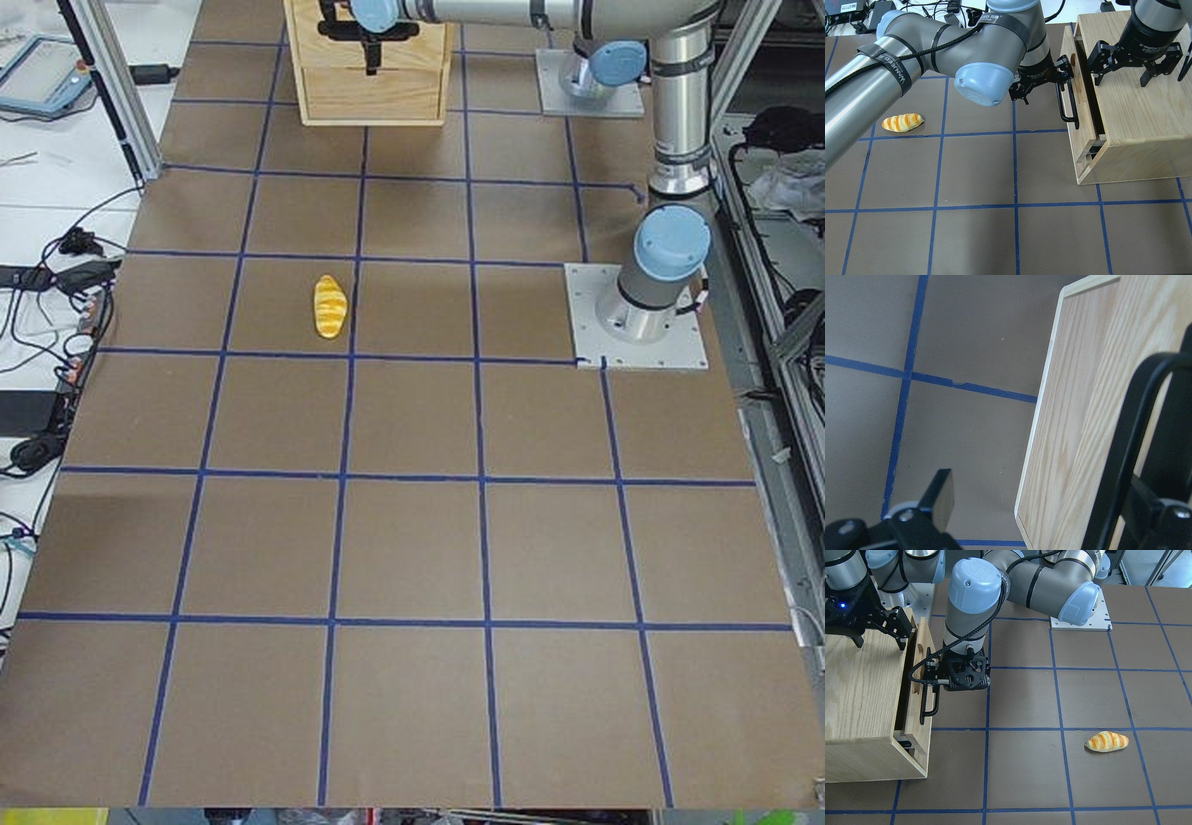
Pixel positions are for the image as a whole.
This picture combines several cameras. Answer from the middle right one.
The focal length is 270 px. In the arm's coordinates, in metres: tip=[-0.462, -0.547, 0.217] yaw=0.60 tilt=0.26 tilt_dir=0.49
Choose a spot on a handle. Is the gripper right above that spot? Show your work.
Handle: at (1123, 465)
Where the gripper would land: (984, 404)
Offset right in the image ≈ 0.033 m
Offset up in the image ≈ 0.021 m (as if seen from straight overhead; perspective puts the point's pixel below the landing spot)
Image right, in the arm's axes = (cos(yaw), sin(yaw)) = (cos(0.60), sin(0.60)) = (0.825, 0.565)
Image up, in the arm's axes = (-sin(yaw), cos(yaw)) = (-0.565, 0.825)
Move = offset right × image right + offset up × image up = 0.033 × (0.825, 0.565) + 0.021 × (-0.565, 0.825) = (0.015, 0.036) m
New position = tip + move = (-0.462, -0.547) + (0.015, 0.036) = (-0.447, -0.511) m
Length of the move = √(0.015² + 0.036²) = 0.039 m
Lined up (within 0.02 m)? 0.039 ≥ 0.02, so no
